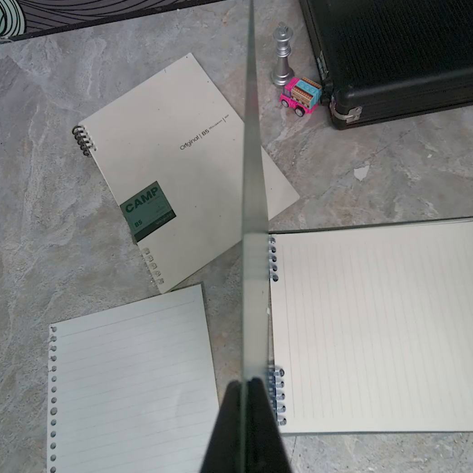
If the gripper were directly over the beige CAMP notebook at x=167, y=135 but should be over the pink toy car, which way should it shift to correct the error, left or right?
right
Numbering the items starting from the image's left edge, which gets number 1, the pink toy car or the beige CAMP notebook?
the beige CAMP notebook
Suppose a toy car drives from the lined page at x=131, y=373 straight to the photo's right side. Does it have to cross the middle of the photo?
yes
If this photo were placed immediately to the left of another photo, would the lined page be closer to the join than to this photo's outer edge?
no
